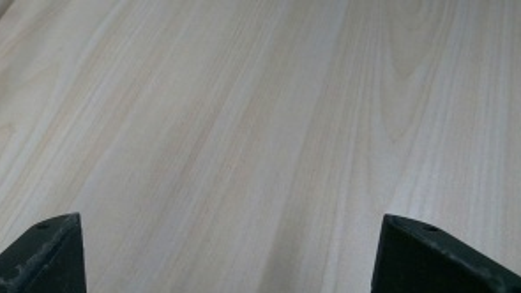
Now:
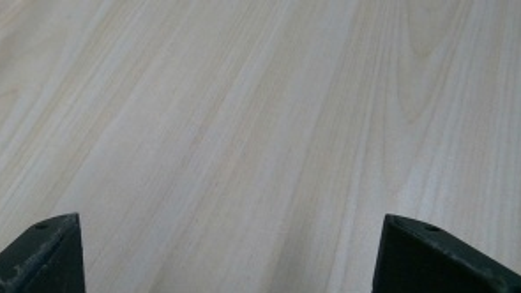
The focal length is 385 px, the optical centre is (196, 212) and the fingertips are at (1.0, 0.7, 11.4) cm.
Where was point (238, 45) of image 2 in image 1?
[225, 72]
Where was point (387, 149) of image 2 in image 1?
[372, 169]
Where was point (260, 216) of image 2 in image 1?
[250, 240]
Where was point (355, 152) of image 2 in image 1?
[341, 174]
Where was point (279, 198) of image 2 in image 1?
[269, 222]
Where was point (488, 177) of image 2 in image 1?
[471, 194]
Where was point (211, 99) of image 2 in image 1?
[200, 127]
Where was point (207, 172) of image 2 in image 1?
[197, 199]
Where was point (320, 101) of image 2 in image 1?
[306, 124]
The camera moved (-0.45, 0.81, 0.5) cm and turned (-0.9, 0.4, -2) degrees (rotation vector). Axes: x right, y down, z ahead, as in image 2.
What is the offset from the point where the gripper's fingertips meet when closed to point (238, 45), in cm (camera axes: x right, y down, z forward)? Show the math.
Match in image 1: (225, 72)
Lens distortion: small
With the camera's turn undone = (225, 72) rotated by (0.9, -0.4, 2) degrees = (227, 66)
Disparity in y = 66 - 45 = 21 px
Pixels from centre = 66 - 212 = -146 px
Depth = (focal length × move down - pixels from centre × move ahead) / disparity = (385 × 0.81 - (-146) × 0.5) / 21 = (311.85 - (-73)) / 21 = 384.85 / 21 = 18.3 cm
Right of the camera = (x - centre x) × depth / focal length = (238 - 196) × 18.3 / 385 = 2.0 cm
Down from the camera = (y - centre y) × depth / focal length = (45 - 212) × 18.3 / 385 = -7.9 cm
From the fingertips = (right, down, depth) - fingertips = (2.0, -7.9, 18.3) - (1.0, 0.7, 11.4) = (1.0, -8.6, 6.9) cm
Would closing now pinch that exact spot? no
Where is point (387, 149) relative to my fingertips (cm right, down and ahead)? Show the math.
Match in image 1: (372, 169)
Lens distortion: small
With the camera's turn undone = (372, 169) rotated by (0.9, -0.4, 2) degrees = (371, 169)
Disparity in y = 169 - 149 = 20 px
Pixels from centre = 169 - 212 = -43 px
Depth = (focal length × move down - pixels from centre × move ahead) / disparity = (385 × 0.81 - (-43) × 0.5) / 20 = (311.85 - (-21.5)) / 20 = 333.35 / 20 = 16.7 cm
Right of the camera = (x - centre x) × depth / focal length = (387 - 196) × 16.7 / 385 = 8.3 cm
Down from the camera = (y - centre y) × depth / focal length = (149 - 212) × 16.7 / 385 = -2.7 cm
From the fingertips = (right, down, depth) - fingertips = (8.3, -2.7, 16.7) - (1.0, 0.7, 11.4) = (7.3, -3.4, 5.3) cm
Would closing now pinch that exact spot? no
